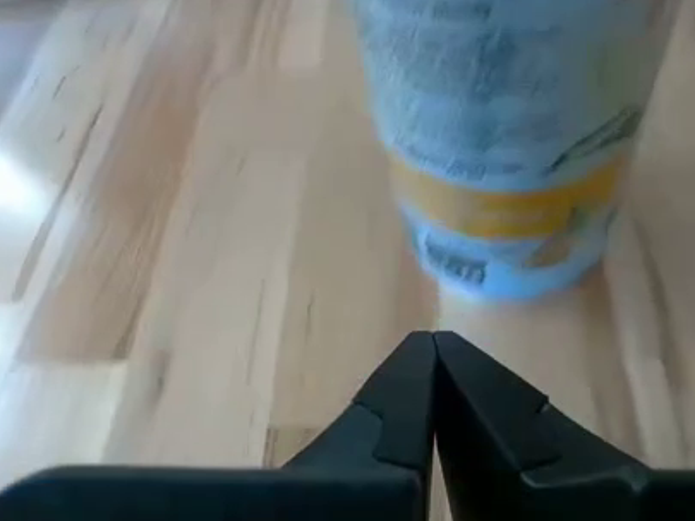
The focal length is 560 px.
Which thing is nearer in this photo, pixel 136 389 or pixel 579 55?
pixel 579 55

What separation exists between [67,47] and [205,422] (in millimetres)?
198

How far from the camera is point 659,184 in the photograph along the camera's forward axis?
0.493ft

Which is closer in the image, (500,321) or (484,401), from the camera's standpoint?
(484,401)

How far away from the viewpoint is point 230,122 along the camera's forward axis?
20.5 centimetres

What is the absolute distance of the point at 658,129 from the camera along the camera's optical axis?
16.0cm

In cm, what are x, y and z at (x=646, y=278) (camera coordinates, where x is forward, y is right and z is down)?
(13.7, 7.7, 0.5)

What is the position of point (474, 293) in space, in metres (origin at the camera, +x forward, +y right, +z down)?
(0.144, 0.034, 0.009)

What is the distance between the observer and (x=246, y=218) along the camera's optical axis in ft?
0.586

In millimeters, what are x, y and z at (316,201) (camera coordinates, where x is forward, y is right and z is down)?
(175, -9, -19)

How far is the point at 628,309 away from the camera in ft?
0.439

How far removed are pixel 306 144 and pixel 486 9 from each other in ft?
0.388

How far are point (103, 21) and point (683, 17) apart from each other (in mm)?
242

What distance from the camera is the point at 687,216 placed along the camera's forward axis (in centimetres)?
14.3

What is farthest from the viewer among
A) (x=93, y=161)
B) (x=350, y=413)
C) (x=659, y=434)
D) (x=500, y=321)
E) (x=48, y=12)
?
(x=48, y=12)

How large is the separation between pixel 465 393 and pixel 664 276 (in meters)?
0.089

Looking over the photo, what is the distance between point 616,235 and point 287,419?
9.9cm

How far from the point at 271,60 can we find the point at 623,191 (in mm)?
139

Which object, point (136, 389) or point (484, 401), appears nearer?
point (484, 401)

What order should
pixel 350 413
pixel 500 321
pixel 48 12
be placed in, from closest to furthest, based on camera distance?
pixel 350 413 → pixel 500 321 → pixel 48 12

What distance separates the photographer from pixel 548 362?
0.132 meters

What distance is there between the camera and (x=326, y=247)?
6.50 inches

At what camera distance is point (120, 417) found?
0.496 ft
